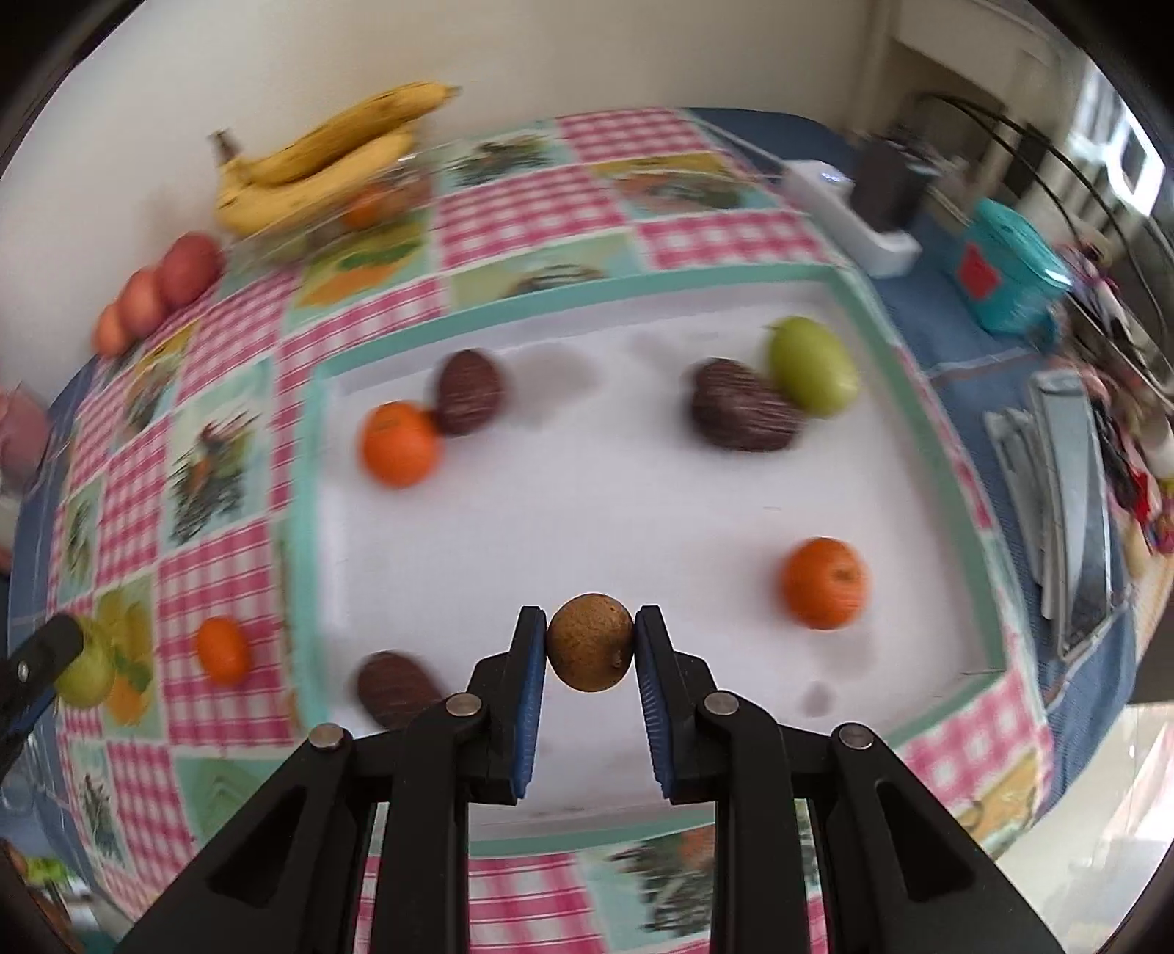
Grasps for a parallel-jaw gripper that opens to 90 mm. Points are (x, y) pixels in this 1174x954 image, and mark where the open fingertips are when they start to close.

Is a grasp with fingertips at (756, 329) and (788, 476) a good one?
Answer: Yes

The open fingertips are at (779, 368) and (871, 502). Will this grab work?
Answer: No

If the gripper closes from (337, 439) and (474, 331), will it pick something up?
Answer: No

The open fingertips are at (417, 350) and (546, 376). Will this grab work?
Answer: No

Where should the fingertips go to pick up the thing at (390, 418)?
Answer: [[420, 399], [473, 476]]

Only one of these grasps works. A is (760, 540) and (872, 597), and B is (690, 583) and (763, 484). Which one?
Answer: A

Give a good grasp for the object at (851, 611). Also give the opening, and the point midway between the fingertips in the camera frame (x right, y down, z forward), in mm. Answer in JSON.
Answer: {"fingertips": [[787, 522], [836, 655]], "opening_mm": 58, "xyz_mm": [91, 33, 160]}

